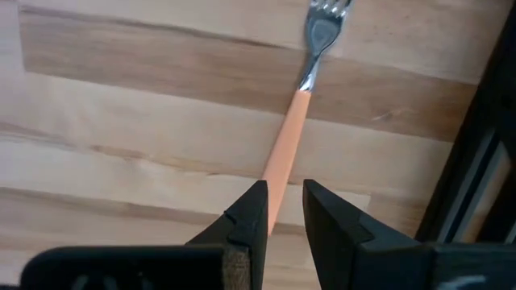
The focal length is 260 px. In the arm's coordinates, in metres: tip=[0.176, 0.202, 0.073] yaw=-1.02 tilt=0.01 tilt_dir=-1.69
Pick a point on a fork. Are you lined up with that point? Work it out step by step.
Fork: at (291, 128)
Going straight down, the gripper lands at: (277, 127)
Offset right in the picture ≈ 0.010 m
Offset up in the picture ≈ 0.000 m
Picture right, in the arm's axes = (cos(yaw), sin(yaw)) = (cos(-1.02), sin(-1.02)) = (0.523, -0.852)
Picture up, in the arm's axes = (-sin(yaw), cos(yaw)) = (0.852, 0.523)
Move = offset right × picture right + offset up × picture up = 0.010 × (0.523, -0.852) + 0.000 × (0.852, 0.523) = (0.005, -0.009) m
New position = tip + move = (0.176, 0.202) + (0.005, -0.009) = (0.181, 0.193) m
Distance to move = √(0.005² + (-0.009)²) = 0.010 m
Lined up (within 0.02 m)? 0.010 < 0.02, so yes
